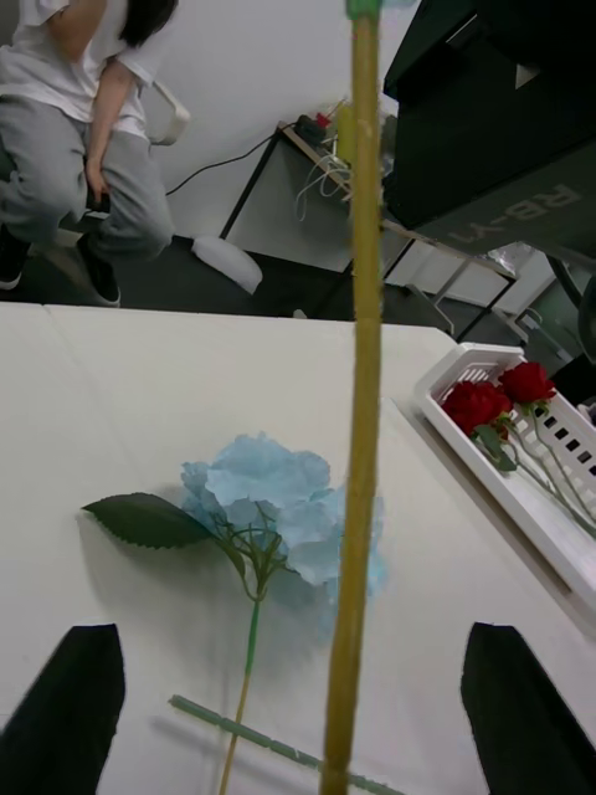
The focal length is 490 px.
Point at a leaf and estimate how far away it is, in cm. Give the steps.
Location: (139, 519)
Endpoints: (87, 505), (211, 536)
Span in pixels = sqrt((211 - 87)^2 + (536 - 505)^2) = 128 px
True span: about 8.5 cm
Distance from the camera = focal length * true span / span in pixels = 490 * 8.5 / 128 = 32.5 cm
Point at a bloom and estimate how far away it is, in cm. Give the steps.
Location: (527, 381)
Endpoints: (517, 365), (536, 402)
Span in pixels = sqrt((536 - 517)^2 + (402 - 365)^2) = 42 px
True span: about 7.0 cm
Distance from the camera = focal length * true span / span in pixels = 490 * 7.0 / 42 = 81.7 cm
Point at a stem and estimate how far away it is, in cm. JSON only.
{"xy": [257, 605], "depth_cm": 33.8}
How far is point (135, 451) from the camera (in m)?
0.39
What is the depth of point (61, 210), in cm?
116.7
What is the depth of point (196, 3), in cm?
172.9
